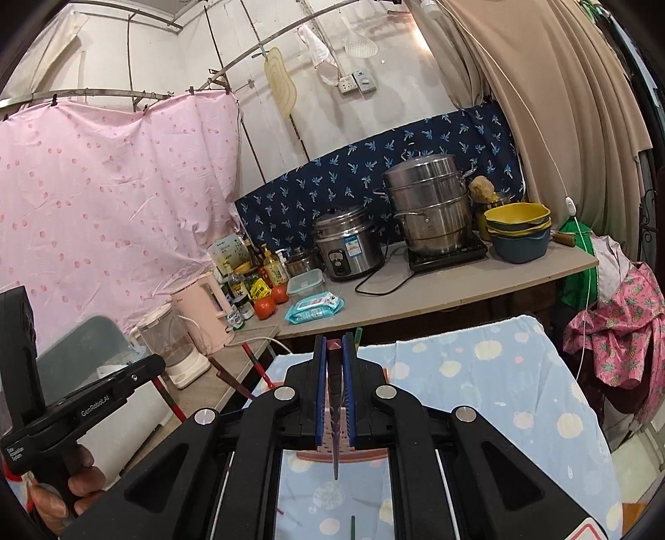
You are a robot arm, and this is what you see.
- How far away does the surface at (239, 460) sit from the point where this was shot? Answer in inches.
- ~1.9 in
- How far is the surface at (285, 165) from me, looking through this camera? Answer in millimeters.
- ~1266 mm
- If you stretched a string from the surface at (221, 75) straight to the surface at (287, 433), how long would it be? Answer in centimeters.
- ~170.1 cm
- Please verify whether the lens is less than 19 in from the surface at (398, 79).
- no
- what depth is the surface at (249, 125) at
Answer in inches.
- ~47.5 in
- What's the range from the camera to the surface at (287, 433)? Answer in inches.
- ~2.6 in
